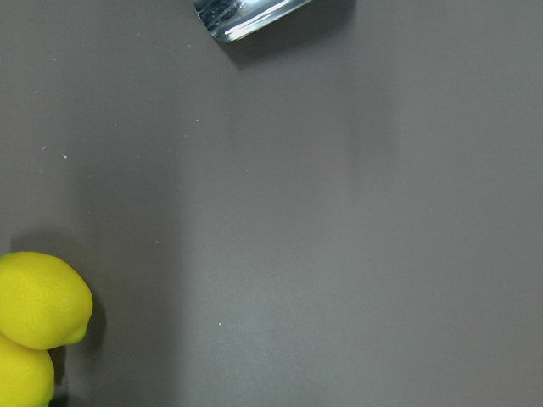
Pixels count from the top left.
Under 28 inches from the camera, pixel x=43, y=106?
Yes

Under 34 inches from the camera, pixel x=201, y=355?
Yes

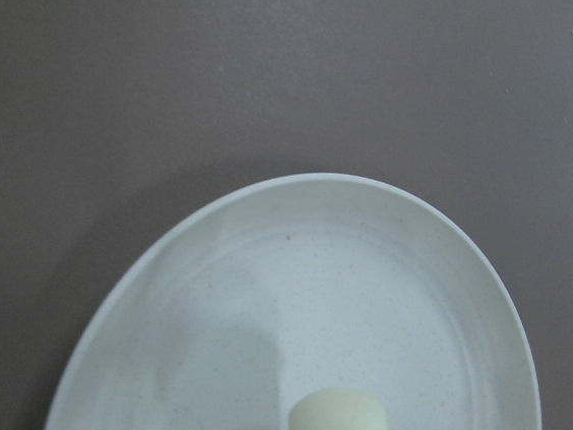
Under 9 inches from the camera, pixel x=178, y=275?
Yes

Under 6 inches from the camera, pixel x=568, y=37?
No

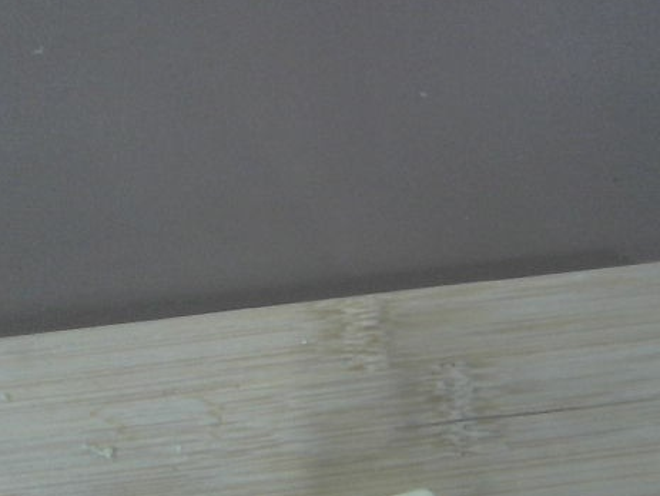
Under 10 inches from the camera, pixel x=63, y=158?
Yes

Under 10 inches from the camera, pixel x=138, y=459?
Yes

